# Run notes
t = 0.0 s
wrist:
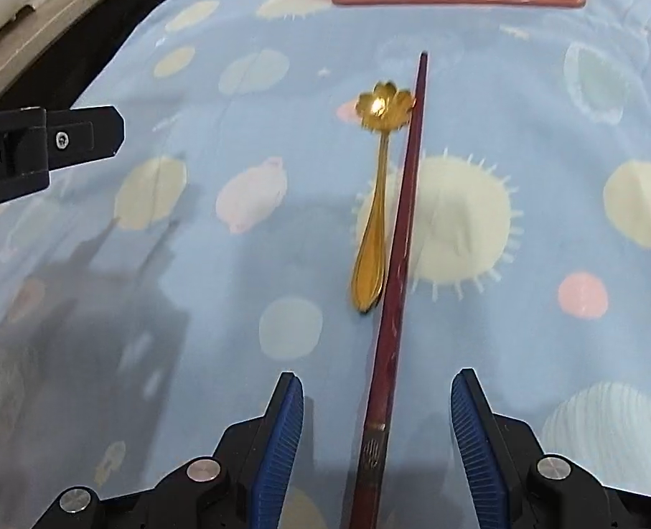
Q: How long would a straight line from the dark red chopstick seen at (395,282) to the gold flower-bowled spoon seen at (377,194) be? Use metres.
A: 0.044 m
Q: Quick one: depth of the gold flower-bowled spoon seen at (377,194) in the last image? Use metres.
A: 0.181 m
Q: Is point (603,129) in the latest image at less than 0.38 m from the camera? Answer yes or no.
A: yes
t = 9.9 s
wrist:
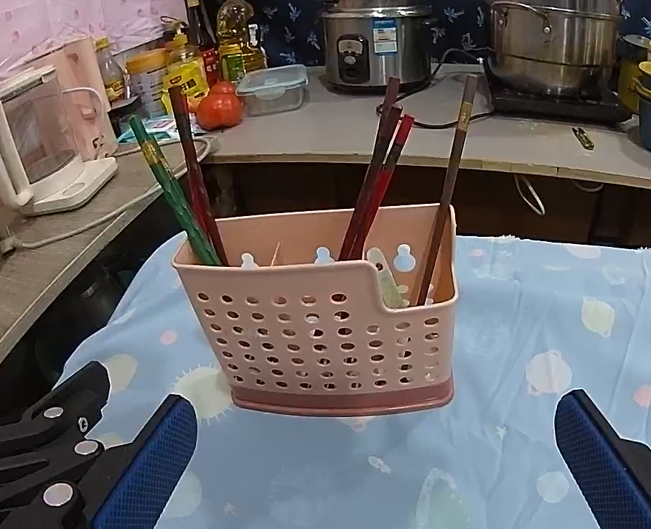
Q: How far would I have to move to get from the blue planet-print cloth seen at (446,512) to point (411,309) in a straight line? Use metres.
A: 0.142 m
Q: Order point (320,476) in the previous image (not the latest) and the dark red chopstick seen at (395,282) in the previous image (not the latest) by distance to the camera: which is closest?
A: point (320,476) in the previous image (not the latest)
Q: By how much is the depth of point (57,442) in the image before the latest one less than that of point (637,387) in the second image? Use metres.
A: 0.139 m
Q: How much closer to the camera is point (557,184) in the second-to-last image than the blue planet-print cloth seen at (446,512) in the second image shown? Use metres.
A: 0.096 m
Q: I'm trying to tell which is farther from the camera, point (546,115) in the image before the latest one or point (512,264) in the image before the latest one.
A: point (546,115) in the image before the latest one
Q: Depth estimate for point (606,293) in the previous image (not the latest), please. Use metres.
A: 0.133 m
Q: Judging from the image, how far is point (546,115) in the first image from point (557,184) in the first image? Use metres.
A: 0.045 m
